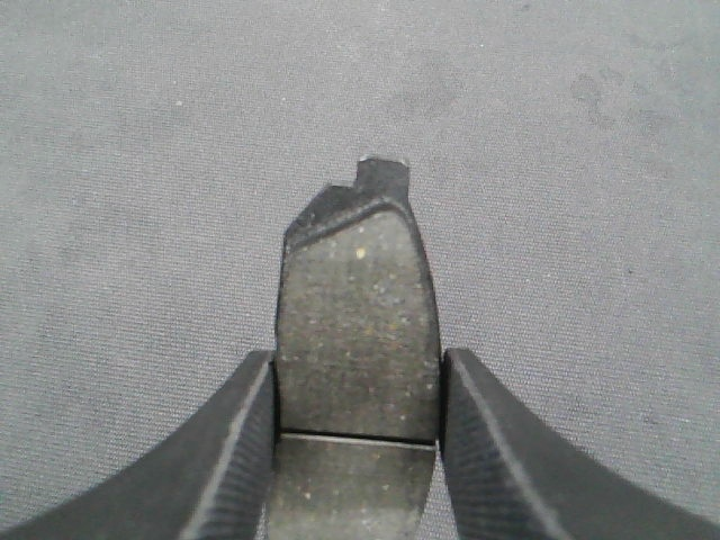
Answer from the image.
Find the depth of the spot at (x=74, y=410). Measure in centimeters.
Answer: It's about 30.0 cm away.
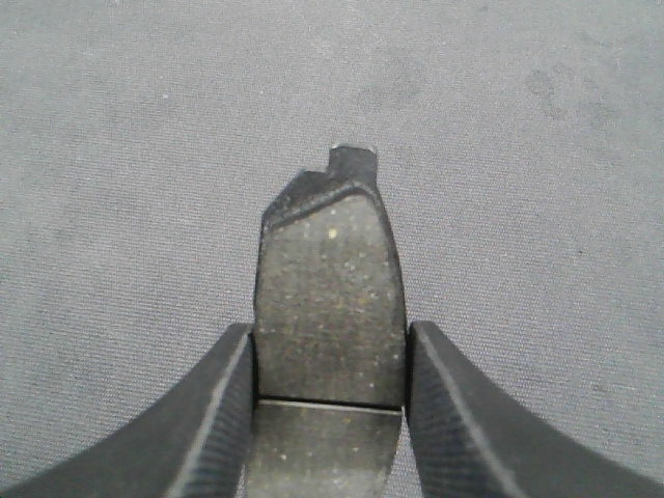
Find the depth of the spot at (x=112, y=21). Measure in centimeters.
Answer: It's about 42.2 cm away.
